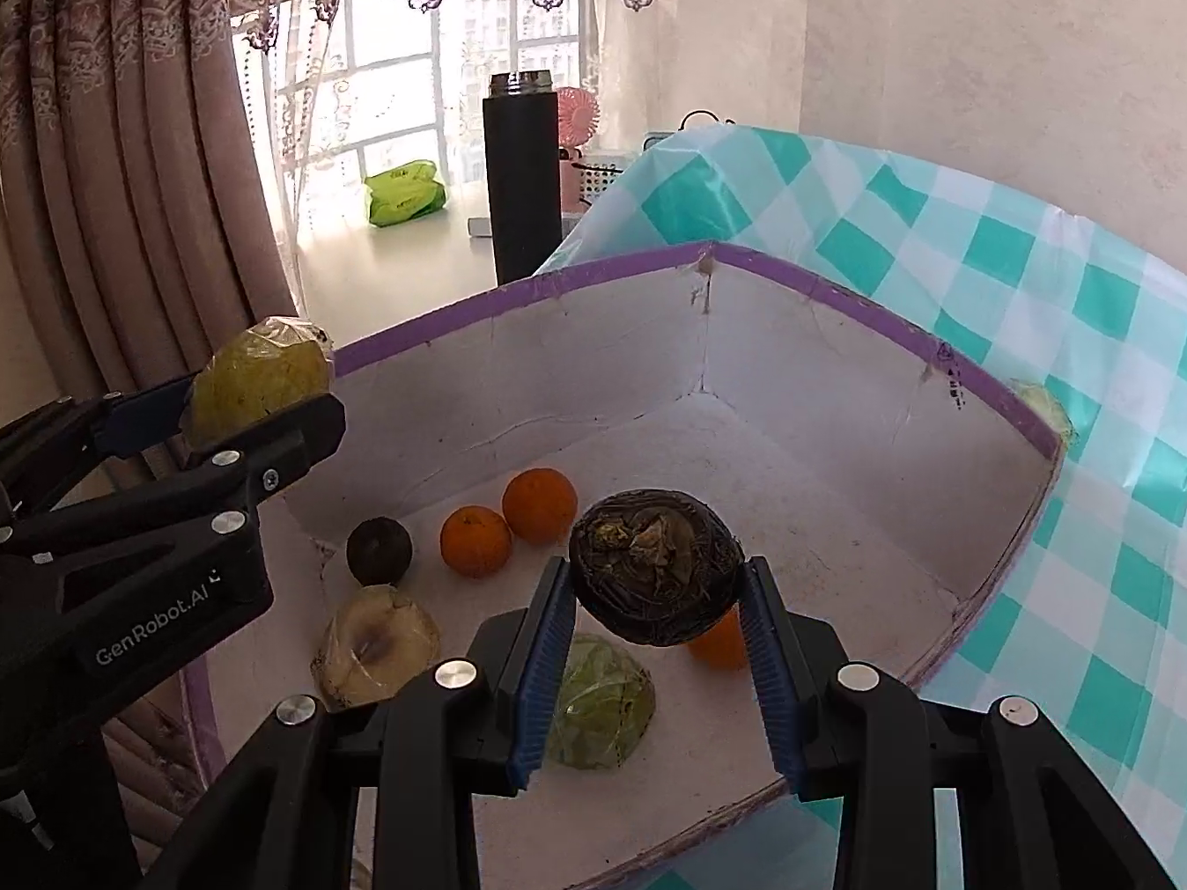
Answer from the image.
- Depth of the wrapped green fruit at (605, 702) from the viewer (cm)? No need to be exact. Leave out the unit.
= 19
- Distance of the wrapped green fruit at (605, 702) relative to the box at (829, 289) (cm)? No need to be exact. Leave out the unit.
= 23
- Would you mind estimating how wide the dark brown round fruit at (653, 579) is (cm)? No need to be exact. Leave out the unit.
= 4
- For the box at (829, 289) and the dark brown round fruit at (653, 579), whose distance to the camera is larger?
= box
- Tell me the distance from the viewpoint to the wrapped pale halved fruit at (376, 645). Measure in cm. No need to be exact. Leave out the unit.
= 20
